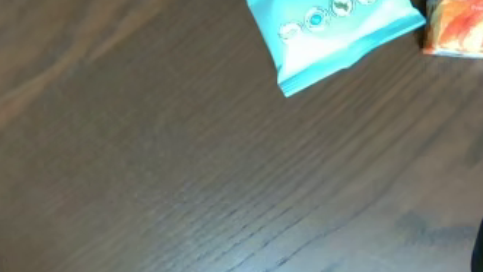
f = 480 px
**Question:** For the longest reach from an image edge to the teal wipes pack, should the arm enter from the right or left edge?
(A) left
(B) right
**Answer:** (A)

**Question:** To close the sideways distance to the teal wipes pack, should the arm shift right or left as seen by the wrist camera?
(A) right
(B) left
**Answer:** (A)

